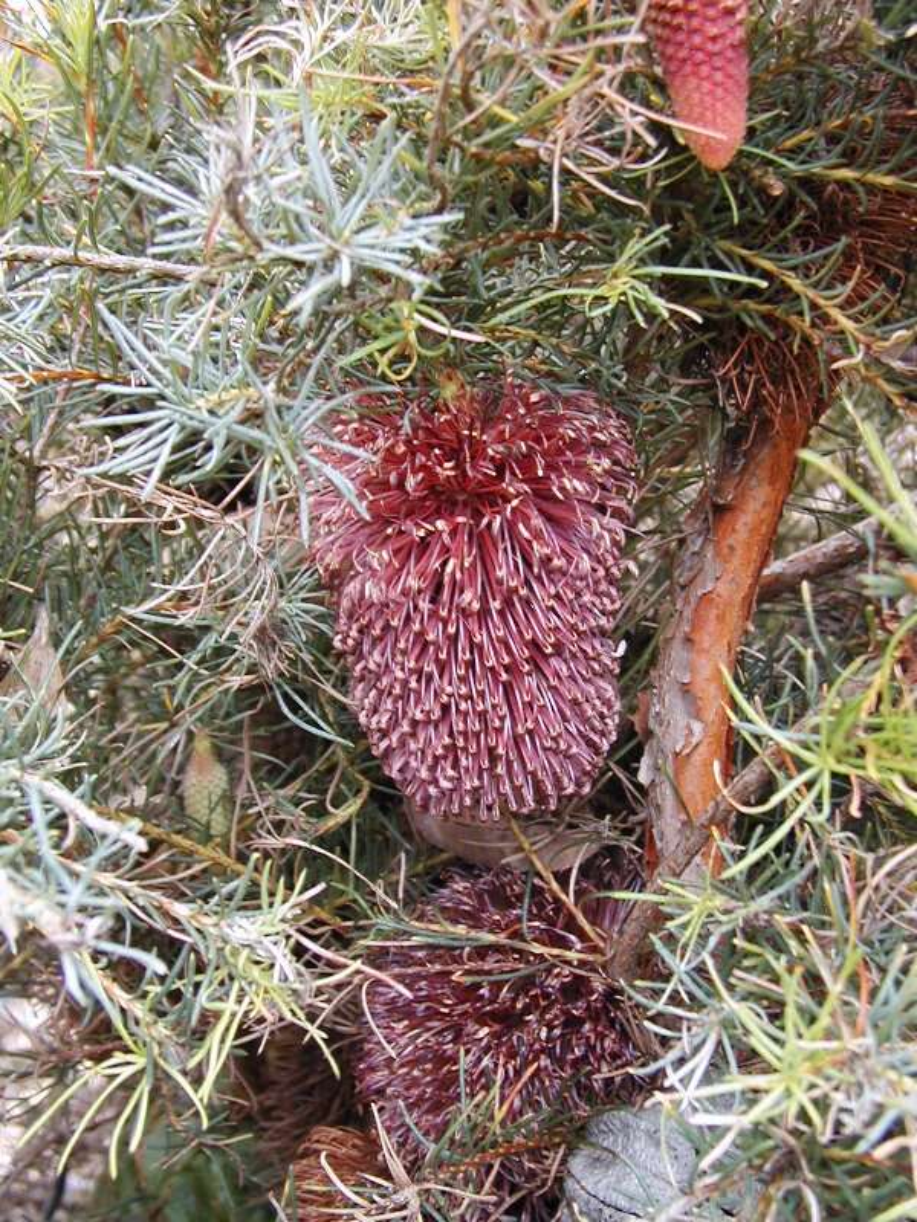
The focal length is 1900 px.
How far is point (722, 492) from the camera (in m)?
0.349
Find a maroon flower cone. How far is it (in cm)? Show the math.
Pixel: (480, 591)
Endpoints: (477, 390), (486, 817)
Apparent size = sqrt((486 - 477)^2 + (817 - 390)^2) = 427 px
Real size: about 7.3 cm
Distance = focal length * real size / apparent size = 1900 * 7.3 / 427 = 32.5 cm
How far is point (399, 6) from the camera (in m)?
0.329
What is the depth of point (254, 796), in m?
0.383
